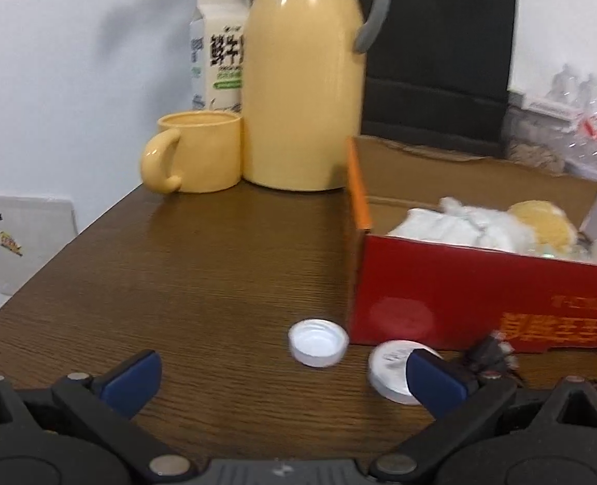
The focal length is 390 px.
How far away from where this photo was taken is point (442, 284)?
186mm

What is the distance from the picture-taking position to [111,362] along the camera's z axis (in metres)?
0.187

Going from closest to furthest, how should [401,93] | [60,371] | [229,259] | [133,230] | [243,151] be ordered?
[60,371]
[229,259]
[133,230]
[243,151]
[401,93]

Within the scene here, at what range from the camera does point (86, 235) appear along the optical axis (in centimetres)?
31.3

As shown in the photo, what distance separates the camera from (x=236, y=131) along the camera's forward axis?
1.322 ft

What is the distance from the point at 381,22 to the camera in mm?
339

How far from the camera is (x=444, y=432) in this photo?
2.69 inches

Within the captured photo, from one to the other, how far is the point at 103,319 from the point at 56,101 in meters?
0.686

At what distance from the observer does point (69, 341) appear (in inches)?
7.73

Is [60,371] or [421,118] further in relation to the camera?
[421,118]

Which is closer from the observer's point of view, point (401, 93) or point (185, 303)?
point (185, 303)

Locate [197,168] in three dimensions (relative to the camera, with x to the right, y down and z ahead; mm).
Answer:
(-106, -78, 395)

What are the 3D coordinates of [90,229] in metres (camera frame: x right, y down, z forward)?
(-0.192, -0.013, 0.324)

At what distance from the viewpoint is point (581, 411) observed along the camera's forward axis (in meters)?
0.071

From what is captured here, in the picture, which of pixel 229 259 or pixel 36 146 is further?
pixel 36 146

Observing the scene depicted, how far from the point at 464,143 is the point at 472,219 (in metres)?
0.302

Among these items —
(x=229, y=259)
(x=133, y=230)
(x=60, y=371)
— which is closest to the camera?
(x=60, y=371)

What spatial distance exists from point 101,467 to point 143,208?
35.0 centimetres

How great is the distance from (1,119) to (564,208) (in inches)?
43.16

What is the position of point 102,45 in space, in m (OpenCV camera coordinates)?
(-0.370, -0.383, 0.606)

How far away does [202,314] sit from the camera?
232mm

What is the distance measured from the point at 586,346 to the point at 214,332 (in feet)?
0.803

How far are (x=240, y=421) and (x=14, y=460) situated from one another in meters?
0.128
